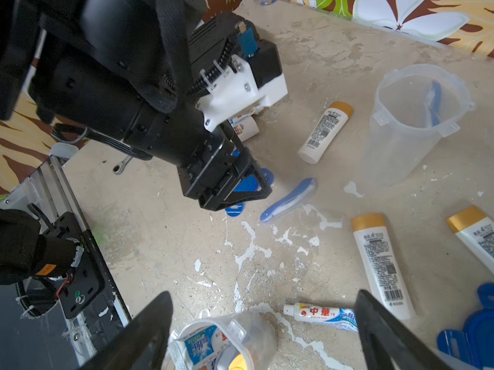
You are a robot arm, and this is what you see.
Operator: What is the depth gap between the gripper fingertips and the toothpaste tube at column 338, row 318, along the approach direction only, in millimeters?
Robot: approx. 99 mm
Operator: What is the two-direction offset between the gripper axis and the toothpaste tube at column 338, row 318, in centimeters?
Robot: right by 9.3 cm; down by 16.4 cm
